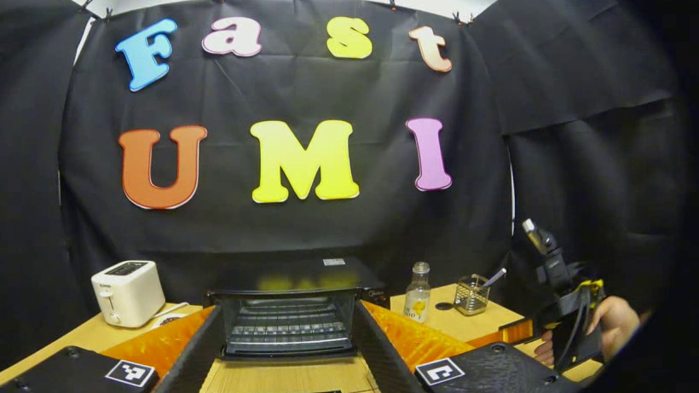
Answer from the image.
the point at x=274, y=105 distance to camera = 81 centimeters
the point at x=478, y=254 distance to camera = 95 centimeters
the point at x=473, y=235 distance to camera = 94 centimeters
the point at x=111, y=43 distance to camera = 58 centimeters
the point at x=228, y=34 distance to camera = 77 centimeters
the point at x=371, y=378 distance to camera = 38 centimeters
